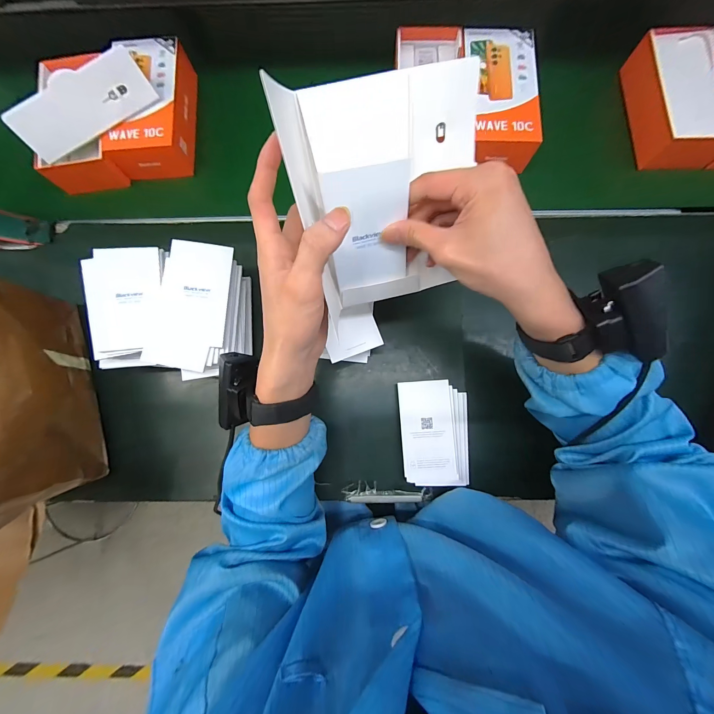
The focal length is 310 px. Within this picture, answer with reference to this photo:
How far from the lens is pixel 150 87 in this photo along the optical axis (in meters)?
0.411

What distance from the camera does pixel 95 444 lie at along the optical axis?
0.379 meters

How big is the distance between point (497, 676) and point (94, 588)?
149.4 centimetres

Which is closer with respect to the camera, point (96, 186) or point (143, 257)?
point (143, 257)

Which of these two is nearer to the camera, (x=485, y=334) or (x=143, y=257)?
(x=143, y=257)

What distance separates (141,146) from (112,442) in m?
0.410

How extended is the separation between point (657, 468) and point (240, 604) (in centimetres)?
37.3

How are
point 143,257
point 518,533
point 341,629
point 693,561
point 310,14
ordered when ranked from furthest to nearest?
point 310,14
point 143,257
point 518,533
point 341,629
point 693,561

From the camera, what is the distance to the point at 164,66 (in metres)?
0.436

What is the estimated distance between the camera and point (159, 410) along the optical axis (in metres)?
0.422

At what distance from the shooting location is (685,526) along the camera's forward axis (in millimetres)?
218

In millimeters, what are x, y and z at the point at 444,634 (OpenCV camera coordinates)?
(67, 212, 233)

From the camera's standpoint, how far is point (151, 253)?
1.177 feet

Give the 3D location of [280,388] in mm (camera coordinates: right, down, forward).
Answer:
(-63, 26, 253)

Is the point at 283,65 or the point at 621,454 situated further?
the point at 283,65

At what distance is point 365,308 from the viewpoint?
36.6 cm

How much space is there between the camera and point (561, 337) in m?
0.233

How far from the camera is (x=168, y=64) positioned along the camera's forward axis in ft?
1.434

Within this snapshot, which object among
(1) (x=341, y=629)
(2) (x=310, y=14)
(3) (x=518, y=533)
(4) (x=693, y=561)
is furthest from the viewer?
(2) (x=310, y=14)

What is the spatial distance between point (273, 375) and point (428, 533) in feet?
0.767

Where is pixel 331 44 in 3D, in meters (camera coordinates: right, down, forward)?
(-0.091, -1.116, 1.092)

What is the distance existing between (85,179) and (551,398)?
0.662 meters

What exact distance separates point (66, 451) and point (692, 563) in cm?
55.7
